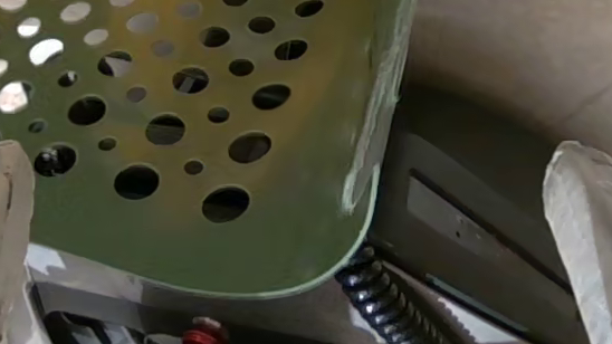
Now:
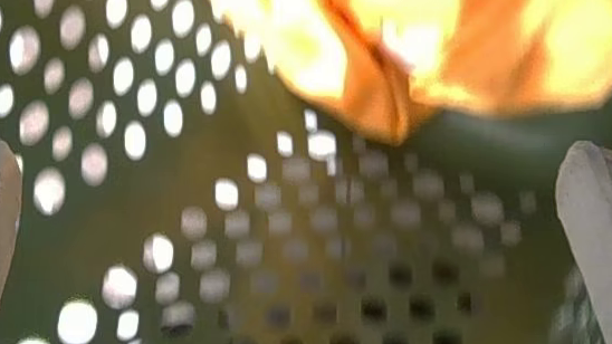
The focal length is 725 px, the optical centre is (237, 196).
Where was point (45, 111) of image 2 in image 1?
out of view
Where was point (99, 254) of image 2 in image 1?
out of view
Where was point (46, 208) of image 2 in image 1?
out of view
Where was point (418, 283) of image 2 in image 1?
out of view
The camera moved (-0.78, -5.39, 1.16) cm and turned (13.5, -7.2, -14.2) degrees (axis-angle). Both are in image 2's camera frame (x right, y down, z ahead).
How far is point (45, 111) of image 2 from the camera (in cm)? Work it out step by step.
Same point in image 1: out of view, so can't triangulate
Estimated depth ≈ 32.2 cm
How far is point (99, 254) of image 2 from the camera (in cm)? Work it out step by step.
Same point in image 1: out of view, so can't triangulate
Estimated depth ≈ 34.9 cm
